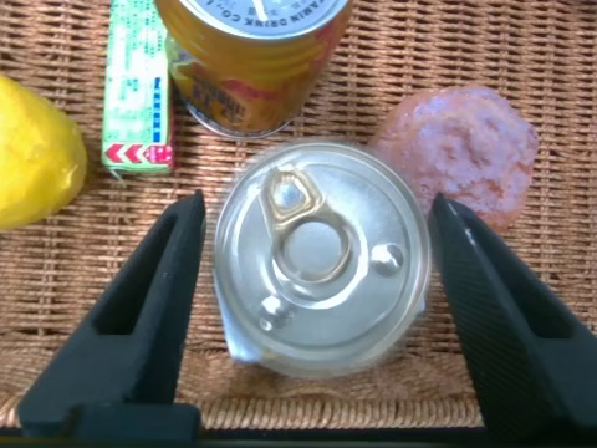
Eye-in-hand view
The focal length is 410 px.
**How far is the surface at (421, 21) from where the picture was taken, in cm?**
The camera is 22.4 cm from the surface at (421, 21).

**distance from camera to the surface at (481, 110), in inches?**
It's 6.4 in away.

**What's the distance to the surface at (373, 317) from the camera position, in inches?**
Somewhere near 4.8 in.

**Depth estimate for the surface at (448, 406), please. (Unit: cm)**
14.7 cm, roughly.

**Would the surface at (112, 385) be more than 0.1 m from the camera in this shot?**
No

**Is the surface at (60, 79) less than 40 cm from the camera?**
Yes

